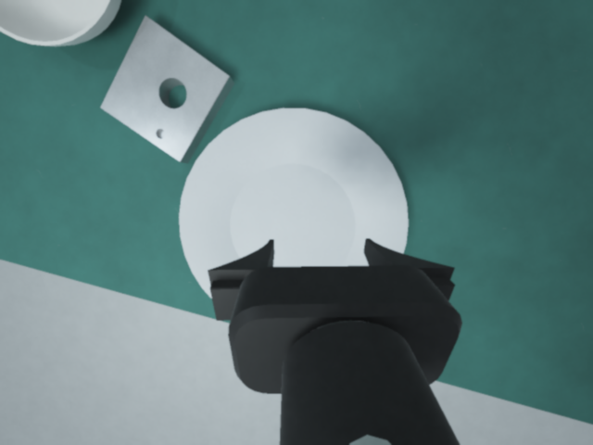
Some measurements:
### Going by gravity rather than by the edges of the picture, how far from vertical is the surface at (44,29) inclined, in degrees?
46°

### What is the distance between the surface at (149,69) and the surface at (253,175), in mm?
138 mm

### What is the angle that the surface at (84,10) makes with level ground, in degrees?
0°

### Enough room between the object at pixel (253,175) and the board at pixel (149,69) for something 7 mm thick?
Yes

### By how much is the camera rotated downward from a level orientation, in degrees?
80°

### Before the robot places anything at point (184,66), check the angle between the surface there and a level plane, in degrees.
0°

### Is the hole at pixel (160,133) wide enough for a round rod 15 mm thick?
No

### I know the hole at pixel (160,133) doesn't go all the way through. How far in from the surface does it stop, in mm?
4 mm

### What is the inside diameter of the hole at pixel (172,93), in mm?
28 mm

